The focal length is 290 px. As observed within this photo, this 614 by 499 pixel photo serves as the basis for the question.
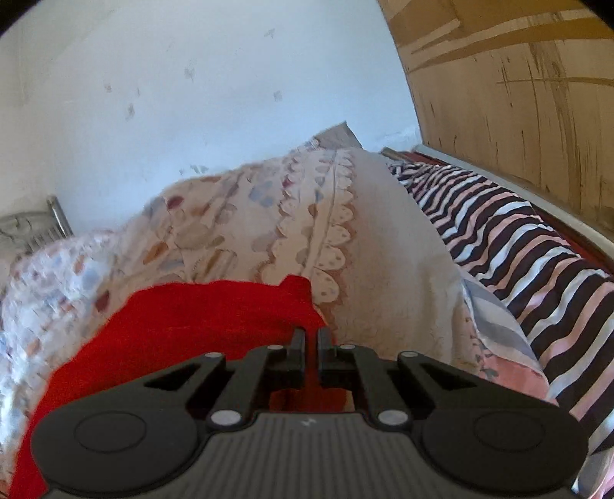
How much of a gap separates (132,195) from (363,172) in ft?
4.80

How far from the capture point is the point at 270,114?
47.00 inches

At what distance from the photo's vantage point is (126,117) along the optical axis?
1.16m

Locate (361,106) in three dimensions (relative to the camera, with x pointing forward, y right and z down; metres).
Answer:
(1.160, 0.236, -0.743)

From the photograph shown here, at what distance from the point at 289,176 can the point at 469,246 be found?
0.36 m

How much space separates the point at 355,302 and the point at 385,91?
1247 mm

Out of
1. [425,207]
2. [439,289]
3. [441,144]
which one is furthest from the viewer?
[441,144]

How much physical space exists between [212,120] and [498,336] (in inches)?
55.98

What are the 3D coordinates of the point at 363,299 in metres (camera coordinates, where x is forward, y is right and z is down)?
(0.256, 0.048, 0.030)

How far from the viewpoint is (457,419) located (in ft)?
0.17

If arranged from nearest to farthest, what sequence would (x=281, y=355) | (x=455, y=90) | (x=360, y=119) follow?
1. (x=281, y=355)
2. (x=455, y=90)
3. (x=360, y=119)

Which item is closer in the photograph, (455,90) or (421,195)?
(421,195)

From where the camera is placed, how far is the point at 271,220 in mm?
457

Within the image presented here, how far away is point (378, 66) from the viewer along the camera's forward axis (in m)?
1.05

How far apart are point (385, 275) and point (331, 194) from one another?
210 millimetres

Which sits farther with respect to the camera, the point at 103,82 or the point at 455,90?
the point at 103,82

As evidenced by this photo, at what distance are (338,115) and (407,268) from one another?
1.14 m

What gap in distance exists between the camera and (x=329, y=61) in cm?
105.6

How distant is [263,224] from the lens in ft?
1.50

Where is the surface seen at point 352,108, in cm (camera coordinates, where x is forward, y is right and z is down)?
(116.5, 19.5, -73.6)

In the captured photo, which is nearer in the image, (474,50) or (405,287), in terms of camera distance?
(405,287)

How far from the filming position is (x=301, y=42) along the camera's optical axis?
100.8 centimetres

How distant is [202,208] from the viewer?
558mm
